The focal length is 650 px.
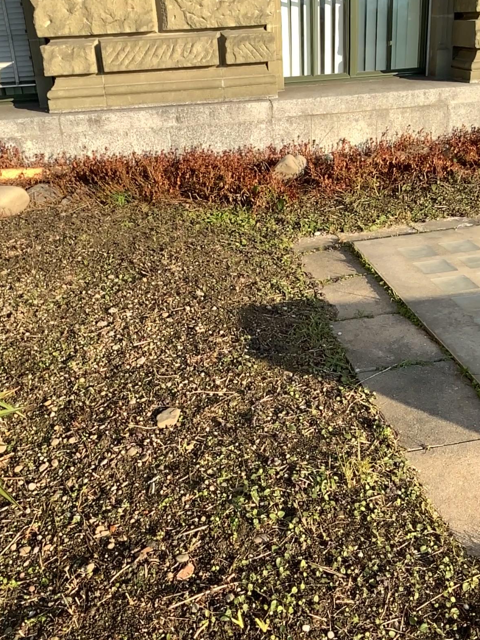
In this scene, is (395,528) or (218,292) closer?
(395,528)

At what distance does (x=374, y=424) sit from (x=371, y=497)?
0.40 metres

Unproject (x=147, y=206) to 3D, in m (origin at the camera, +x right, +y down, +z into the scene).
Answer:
(-0.68, -0.83, 4.82)

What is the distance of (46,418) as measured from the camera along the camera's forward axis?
2389mm

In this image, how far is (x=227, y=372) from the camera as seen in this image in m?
2.63

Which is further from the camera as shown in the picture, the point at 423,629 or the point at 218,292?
the point at 218,292

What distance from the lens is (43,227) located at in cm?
445

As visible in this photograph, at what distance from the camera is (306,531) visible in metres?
1.80

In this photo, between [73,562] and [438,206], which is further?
[438,206]

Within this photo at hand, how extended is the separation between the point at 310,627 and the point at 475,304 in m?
1.93

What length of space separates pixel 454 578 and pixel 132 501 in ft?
3.03

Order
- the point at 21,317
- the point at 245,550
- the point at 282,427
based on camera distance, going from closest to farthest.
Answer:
the point at 245,550
the point at 282,427
the point at 21,317

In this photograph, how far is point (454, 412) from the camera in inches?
90.5

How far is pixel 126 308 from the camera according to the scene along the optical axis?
324cm

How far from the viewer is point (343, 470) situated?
203cm

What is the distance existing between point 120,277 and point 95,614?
227 centimetres

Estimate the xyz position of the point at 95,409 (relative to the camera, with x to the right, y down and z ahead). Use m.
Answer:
(-0.53, 0.33, 2.42)

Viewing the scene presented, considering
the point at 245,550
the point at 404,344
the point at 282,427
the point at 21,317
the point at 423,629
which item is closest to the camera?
the point at 423,629

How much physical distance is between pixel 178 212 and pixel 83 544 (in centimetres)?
322

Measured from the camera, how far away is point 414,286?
10.9 ft

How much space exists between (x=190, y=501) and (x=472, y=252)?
2.47 m

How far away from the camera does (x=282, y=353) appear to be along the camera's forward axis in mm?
2764

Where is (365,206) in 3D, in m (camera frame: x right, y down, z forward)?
(0.90, -0.81, 4.65)
